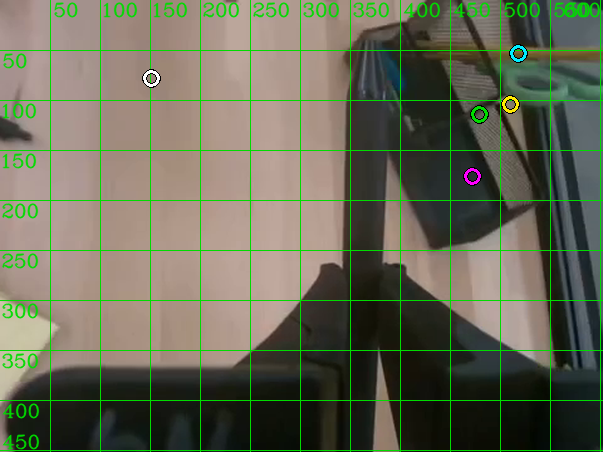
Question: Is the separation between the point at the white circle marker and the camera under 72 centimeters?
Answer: Yep.

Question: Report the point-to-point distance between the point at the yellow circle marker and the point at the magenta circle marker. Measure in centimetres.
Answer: The distance of the point at the yellow circle marker from the point at the magenta circle marker is about 11.3 centimeters.

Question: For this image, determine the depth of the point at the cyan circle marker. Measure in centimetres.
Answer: The camera's distance to the point at the cyan circle marker comes out to 32.3 centimeters.

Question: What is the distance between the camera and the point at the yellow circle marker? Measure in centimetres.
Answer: The camera depth at the point at the yellow circle marker is 45.6 centimeters.

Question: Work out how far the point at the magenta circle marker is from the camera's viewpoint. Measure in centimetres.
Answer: The distance from the camera to the point at the magenta circle marker is 41.6 centimeters.

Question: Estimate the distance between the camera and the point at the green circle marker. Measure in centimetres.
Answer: From where the picture was taken, the point at the green circle marker is about 39.9 centimeters away.

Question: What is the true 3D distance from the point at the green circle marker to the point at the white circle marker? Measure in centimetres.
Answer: The actual distance between the point at the green circle marker and the point at the white circle marker is close to 30.1 centimeters.

